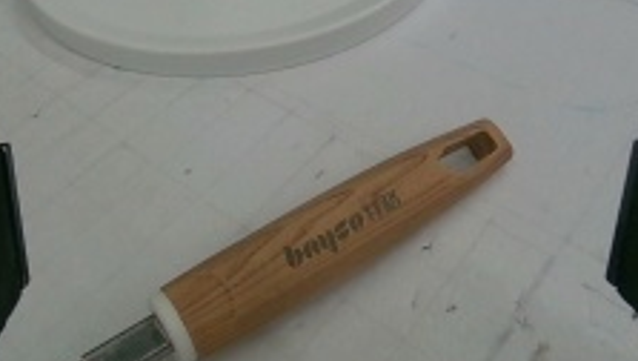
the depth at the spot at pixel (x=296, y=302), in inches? 6.6in.
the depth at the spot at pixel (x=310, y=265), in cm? 16.6cm.
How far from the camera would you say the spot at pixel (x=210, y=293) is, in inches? 6.1in.
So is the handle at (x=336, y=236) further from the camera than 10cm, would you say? Yes.
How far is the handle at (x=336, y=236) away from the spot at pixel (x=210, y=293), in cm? 3.8cm.
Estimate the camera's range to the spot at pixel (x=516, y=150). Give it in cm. 21.7cm.
